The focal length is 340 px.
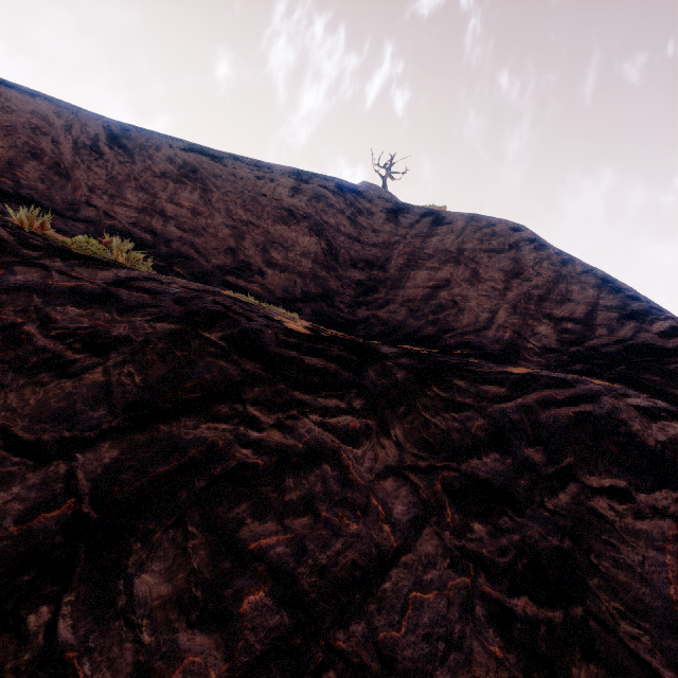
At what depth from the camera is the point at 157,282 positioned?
14.8 feet

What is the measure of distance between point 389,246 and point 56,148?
8021mm

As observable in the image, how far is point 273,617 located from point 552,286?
28.5 ft

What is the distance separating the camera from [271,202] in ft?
30.6

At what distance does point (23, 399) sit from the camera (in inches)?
101

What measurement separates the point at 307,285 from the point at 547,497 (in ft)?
20.6

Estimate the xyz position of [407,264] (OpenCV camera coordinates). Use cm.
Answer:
(191, -209, 949)

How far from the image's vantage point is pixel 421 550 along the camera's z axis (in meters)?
2.53

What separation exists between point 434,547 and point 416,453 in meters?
0.86

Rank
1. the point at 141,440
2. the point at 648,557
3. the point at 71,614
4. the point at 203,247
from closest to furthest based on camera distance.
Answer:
the point at 71,614, the point at 141,440, the point at 648,557, the point at 203,247

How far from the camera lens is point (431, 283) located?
8664 millimetres

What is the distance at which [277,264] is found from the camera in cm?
809

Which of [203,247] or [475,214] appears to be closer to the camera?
[203,247]

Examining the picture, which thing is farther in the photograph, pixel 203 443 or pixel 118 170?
pixel 118 170

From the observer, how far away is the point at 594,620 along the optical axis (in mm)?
2385

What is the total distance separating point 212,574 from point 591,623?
2.61m

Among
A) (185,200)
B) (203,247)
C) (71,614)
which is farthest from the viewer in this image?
(185,200)

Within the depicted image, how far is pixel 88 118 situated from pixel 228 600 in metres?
9.95

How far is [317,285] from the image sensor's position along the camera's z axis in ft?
27.3

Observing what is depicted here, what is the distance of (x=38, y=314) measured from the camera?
10.7 ft

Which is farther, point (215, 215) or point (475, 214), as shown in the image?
point (475, 214)

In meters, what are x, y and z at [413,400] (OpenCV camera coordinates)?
(0.87, 0.72, 3.94)

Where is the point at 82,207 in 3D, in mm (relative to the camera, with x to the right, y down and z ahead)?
(-4964, -2549, 6551)
